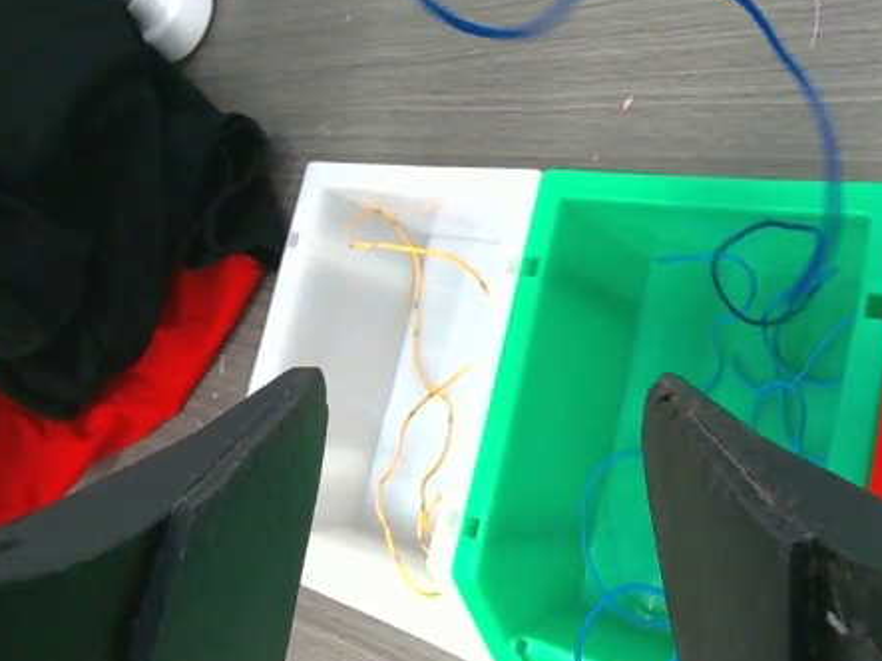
Q1. The green bin at 620,311 sits toward which compass direction, west or east, if this photo was taken with the camera level and looking south?
A1. west

Q2. Should a person facing the camera turn left to look at the green bin at 620,311?
A2. yes

